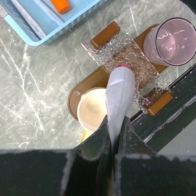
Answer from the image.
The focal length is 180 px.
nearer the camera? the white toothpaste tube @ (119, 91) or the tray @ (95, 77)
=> That's the white toothpaste tube.
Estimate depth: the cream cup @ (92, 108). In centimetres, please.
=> 34.4 cm from the camera.
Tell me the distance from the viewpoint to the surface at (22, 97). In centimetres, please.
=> 42.2 cm from the camera.
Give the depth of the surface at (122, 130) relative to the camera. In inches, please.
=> About 4.2 in from the camera.
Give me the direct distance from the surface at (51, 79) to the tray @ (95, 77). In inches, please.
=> I get 3.9 in.
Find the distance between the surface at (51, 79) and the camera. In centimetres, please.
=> About 42.0 cm from the camera.
